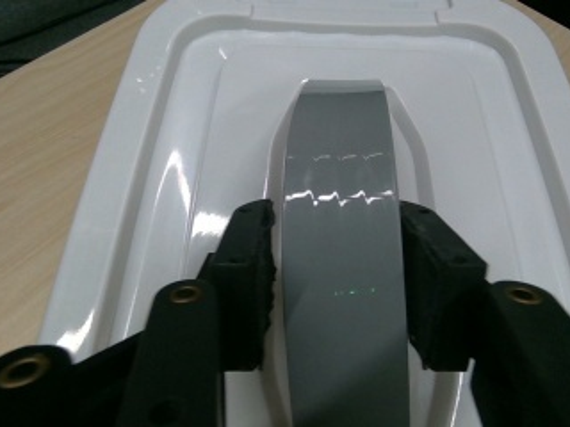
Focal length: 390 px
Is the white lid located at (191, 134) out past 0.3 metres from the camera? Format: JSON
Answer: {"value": false}
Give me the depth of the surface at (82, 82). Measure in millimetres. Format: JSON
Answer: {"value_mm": 324}
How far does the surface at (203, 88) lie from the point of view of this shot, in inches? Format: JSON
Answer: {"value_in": 5.6}
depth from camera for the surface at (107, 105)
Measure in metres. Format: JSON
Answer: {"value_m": 0.313}
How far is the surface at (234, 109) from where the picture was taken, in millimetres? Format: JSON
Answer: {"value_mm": 137}
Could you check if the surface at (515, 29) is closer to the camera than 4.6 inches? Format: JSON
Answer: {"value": false}
